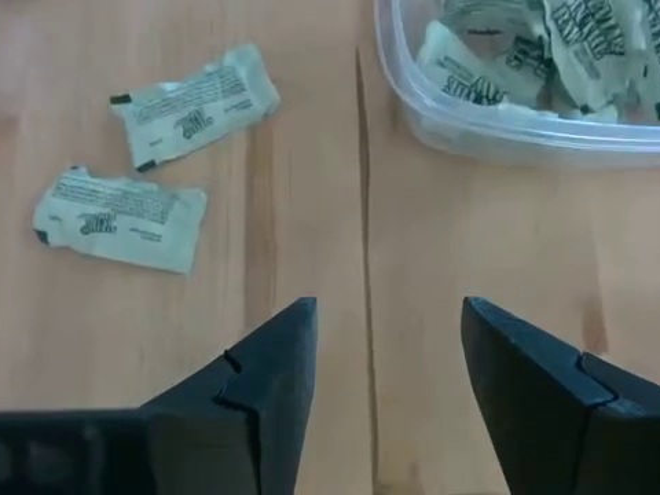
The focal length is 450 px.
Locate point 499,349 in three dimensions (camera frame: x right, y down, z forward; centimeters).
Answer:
(3.3, 2.0, 8.6)

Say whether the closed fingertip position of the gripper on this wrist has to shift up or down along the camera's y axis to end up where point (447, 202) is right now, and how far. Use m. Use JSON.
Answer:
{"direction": "up", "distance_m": 0.035}

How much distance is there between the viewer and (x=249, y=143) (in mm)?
173

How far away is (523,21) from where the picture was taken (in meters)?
0.164

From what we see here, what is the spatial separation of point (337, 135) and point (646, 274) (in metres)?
0.127

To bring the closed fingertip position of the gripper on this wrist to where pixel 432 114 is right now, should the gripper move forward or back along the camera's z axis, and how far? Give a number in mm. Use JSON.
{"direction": "forward", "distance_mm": 20}

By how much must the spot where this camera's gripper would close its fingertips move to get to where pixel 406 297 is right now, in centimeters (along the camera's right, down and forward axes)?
(1.0, 0.0, 5.1)

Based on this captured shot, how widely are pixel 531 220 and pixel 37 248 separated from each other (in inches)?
7.11

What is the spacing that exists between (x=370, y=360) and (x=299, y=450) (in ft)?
0.230

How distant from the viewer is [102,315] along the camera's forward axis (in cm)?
16.2

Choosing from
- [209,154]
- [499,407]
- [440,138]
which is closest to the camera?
[499,407]

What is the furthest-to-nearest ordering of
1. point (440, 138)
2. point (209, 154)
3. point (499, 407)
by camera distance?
point (209, 154) → point (440, 138) → point (499, 407)

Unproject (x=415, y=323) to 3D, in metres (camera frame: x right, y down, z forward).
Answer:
(0.031, 0.027, 0.158)

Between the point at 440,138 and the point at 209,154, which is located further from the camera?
the point at 209,154

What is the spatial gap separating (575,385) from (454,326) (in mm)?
93

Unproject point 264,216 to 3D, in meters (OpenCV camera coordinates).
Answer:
(-0.024, -0.011, 0.167)

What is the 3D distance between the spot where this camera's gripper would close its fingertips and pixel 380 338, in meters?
0.051

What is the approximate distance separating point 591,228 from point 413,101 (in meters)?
0.089

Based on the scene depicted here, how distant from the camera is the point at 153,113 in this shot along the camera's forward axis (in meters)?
0.170

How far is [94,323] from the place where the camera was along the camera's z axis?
16.1cm

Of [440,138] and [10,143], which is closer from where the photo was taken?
[440,138]

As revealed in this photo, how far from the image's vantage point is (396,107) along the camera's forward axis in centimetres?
17.4

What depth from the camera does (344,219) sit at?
166 mm

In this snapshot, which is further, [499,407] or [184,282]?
[184,282]

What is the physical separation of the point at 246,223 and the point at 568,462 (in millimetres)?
128

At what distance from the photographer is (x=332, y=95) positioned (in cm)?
17.6

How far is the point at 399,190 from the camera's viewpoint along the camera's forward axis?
0.167 m
